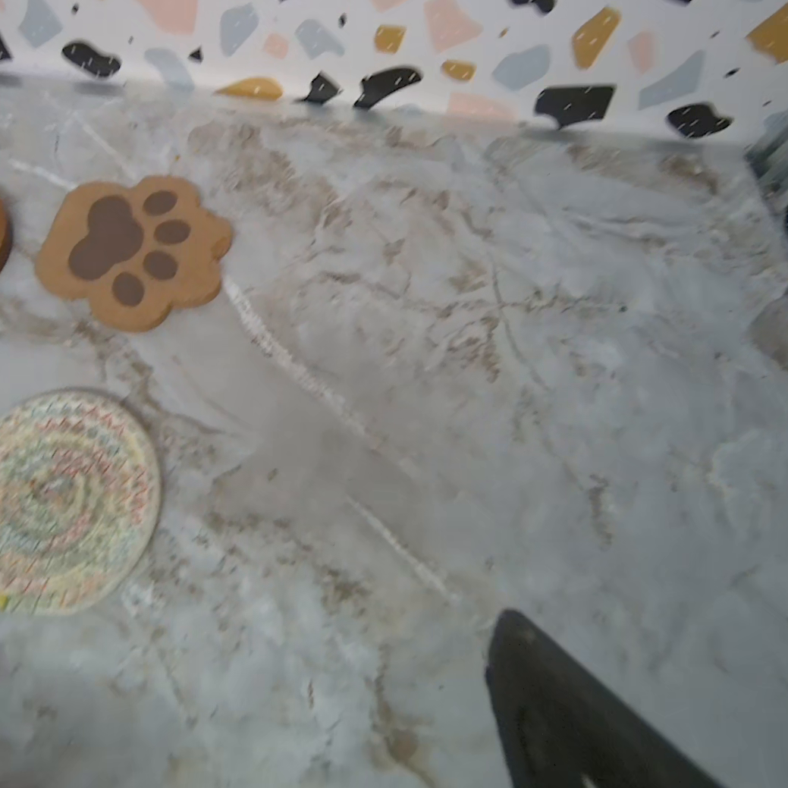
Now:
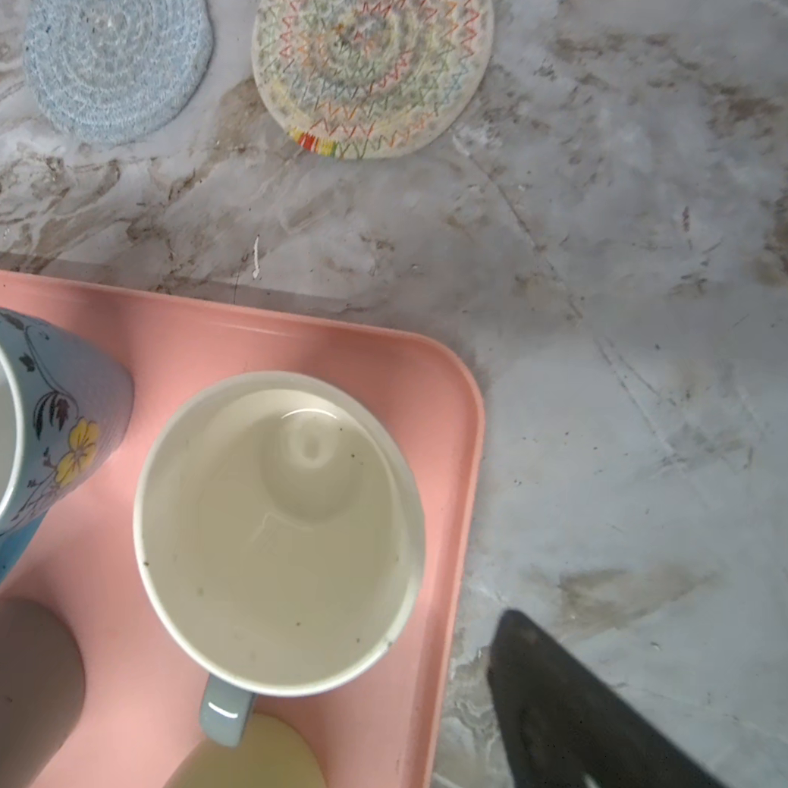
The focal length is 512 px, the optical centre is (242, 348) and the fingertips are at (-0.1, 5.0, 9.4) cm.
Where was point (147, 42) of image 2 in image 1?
out of view
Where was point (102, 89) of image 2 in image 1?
out of view
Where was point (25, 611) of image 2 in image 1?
out of view
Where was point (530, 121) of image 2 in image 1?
[188, 585]
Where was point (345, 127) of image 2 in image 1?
[21, 579]
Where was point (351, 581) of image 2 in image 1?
out of view
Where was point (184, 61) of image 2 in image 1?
out of view
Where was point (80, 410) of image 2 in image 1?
out of view
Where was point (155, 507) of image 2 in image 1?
out of view
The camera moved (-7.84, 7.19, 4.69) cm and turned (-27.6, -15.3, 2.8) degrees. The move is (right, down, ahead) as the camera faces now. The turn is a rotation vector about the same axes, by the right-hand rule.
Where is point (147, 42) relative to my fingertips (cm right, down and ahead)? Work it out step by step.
In image 1: out of view, so can't triangulate
Depth by eye ≈ 26.0 cm
Right of the camera ≈ -4.8 cm
Down from the camera ≈ -14.6 cm
From the fingertips = (right, down, depth) - fingertips = (-4.8, -14.6, 26.0) - (-0.1, 5.0, 9.4) = (-4.7, -19.6, 16.6) cm
Would closing now pinch that exact spot? no
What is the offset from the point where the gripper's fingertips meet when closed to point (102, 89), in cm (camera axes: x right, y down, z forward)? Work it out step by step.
In image 1: out of view, so can't triangulate
Depth by eye ≈ 26.6 cm
Right of the camera ≈ -7.3 cm
Down from the camera ≈ -12.6 cm
From the fingertips = (right, down, depth) - fingertips = (-7.3, -12.6, 26.6) - (-0.1, 5.0, 9.4) = (-7.2, -17.6, 17.2) cm
Would closing now pinch that exact spot? no
